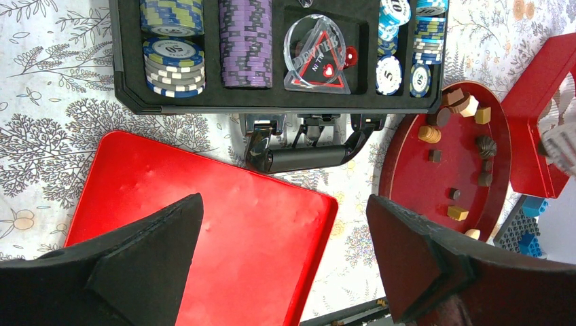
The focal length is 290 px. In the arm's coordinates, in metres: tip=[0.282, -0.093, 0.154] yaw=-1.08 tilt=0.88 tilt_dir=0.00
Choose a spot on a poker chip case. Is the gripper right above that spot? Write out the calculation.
Poker chip case: at (352, 13)
Going straight down, the gripper lands at: (210, 168)
Gap right in the picture ≈ 0.117 m
Gap up in the picture ≈ 0.141 m
Picture right, in the arm's axes = (cos(yaw), sin(yaw)) = (cos(-1.08), sin(-1.08)) = (0.471, -0.882)
Picture up, in the arm's axes = (-sin(yaw), cos(yaw)) = (0.882, 0.471)
Move = gap right · picture right + gap up · picture up = 0.117 · (0.471, -0.882) + 0.141 · (0.882, 0.471) = (0.179, -0.037) m
Target = tip + move = (0.282, -0.093) + (0.179, -0.037) = (0.461, -0.130) m
Distance to move = √(0.179² + (-0.037)²) = 0.183 m
Lined up (within 0.02 m)? 0.183 ≥ 0.02, so no
